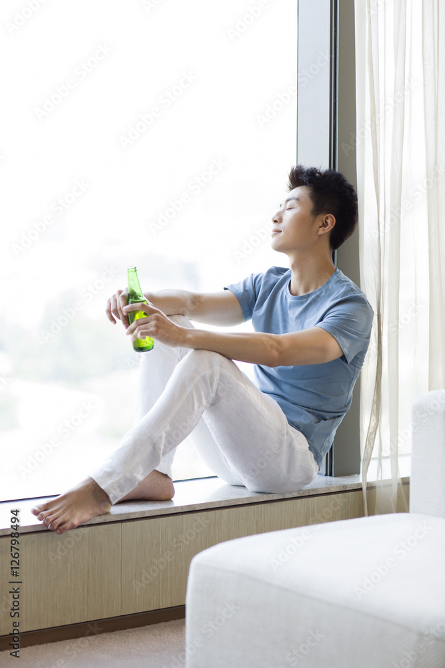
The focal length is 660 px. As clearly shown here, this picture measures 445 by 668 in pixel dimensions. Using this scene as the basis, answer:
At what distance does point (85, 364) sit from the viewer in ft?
6.62

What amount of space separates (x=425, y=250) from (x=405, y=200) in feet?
0.63

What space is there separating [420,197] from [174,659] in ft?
5.45

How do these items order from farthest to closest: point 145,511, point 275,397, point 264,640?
point 275,397
point 145,511
point 264,640

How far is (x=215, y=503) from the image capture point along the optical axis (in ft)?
5.80

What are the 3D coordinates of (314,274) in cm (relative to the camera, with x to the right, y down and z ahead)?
(29, -19, 207)

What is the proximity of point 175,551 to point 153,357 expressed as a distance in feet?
1.66

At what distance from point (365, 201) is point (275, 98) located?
53 centimetres

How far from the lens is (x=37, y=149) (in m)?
1.92

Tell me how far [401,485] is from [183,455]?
0.74 m

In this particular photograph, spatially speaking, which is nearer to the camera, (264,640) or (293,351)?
(264,640)

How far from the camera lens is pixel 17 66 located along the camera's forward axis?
190cm

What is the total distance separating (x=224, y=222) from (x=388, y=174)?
0.58 metres

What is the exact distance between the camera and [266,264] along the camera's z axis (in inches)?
95.5

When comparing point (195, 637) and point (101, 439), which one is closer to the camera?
point (195, 637)

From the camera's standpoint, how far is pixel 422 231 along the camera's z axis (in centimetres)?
229

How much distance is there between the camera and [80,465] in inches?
80.7

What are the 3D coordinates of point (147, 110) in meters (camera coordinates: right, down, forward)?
(-0.24, -0.71, 2.09)

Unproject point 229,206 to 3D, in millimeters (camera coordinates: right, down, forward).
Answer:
(23, -437, 2260)

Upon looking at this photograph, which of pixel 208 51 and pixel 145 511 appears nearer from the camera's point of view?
pixel 145 511

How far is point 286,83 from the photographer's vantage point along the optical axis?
2.40 metres

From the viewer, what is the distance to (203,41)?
2.20 m

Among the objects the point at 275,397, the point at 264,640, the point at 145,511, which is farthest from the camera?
the point at 275,397
